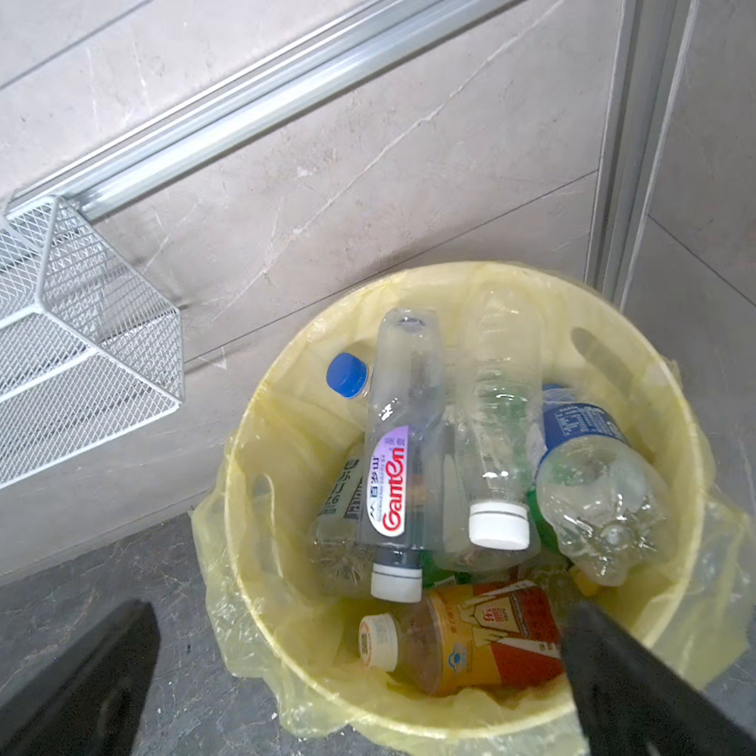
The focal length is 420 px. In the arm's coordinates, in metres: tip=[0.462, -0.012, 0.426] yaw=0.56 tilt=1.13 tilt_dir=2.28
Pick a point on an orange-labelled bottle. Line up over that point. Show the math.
Orange-labelled bottle: at (487, 644)
Spot straight below the gripper: (460, 680)
Error right in the image ≈ 0.019 m
Error up in the image ≈ 0.017 m
Image right, in the arm's axes = (cos(yaw), sin(yaw)) = (cos(0.56), sin(0.56)) = (0.847, 0.531)
Image up, in the arm's axes = (-sin(yaw), cos(yaw)) = (-0.531, 0.847)
Move = error right × image right + error up × image up = 0.019 × (0.847, 0.531) + 0.017 × (-0.531, 0.847) = (0.007, 0.024) m
New position = tip + move = (0.462, -0.012) + (0.007, 0.024) = (0.469, 0.012) m
Length of the move = √(0.007² + 0.024²) = 0.025 m
Already lined up (within 0.02 m)? 0.025 ≥ 0.02, so no
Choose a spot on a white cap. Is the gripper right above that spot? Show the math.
White cap: at (397, 584)
Spot straight below the gripper: (460, 680)
Error right in the image ≈ -0.025 m
Error up in the image ≈ 0.043 m
Image right, in the arm's axes = (cos(yaw), sin(yaw)) = (cos(0.56), sin(0.56)) = (0.847, 0.531)
Image up, in the arm's axes = (-sin(yaw), cos(yaw)) = (-0.531, 0.847)
Move = error right × image right + error up × image up = -0.025 × (0.847, 0.531) + 0.043 × (-0.531, 0.847) = (-0.044, 0.023) m
New position = tip + move = (0.462, -0.012) + (-0.044, 0.023) = (0.418, 0.011) m
Length of the move = √((-0.044)² + 0.023²) = 0.050 m
Lined up (within 0.02 m)? 0.050 ≥ 0.02, so no
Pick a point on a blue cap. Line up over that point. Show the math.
Blue cap: at (348, 375)
Spot straight below the gripper: (460, 680)
Error right in the image ≈ -0.053 m
Error up in the image ≈ 0.187 m
Image right, in the arm's axes = (cos(yaw), sin(yaw)) = (cos(0.56), sin(0.56)) = (0.847, 0.531)
Image up, in the arm's axes = (-sin(yaw), cos(yaw)) = (-0.531, 0.847)
Move = error right × image right + error up × image up = -0.053 × (0.847, 0.531) + 0.187 × (-0.531, 0.847) = (-0.144, 0.130) m
New position = tip + move = (0.462, -0.012) + (-0.144, 0.130) = (0.318, 0.118) m
Length of the move = √((-0.144)² + 0.130²) = 0.194 m
Already lined up (within 0.02 m)? 0.194 ≥ 0.02, so no
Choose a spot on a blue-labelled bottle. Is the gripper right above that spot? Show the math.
Blue-labelled bottle: at (576, 425)
Spot straight below the gripper: (460, 680)
Error right in the image ≈ 0.091 m
Error up in the image ≈ 0.109 m
Image right, in the arm's axes = (cos(yaw), sin(yaw)) = (cos(0.56), sin(0.56)) = (0.847, 0.531)
Image up, in the arm's axes = (-sin(yaw), cos(yaw)) = (-0.531, 0.847)
Move = error right × image right + error up × image up = 0.091 × (0.847, 0.531) + 0.109 × (-0.531, 0.847) = (0.019, 0.141) m
New position = tip + move = (0.462, -0.012) + (0.019, 0.141) = (0.481, 0.129) m
Length of the move = √(0.019² + 0.141²) = 0.142 m
Lined up (within 0.02 m)? 0.142 ≥ 0.02, so no
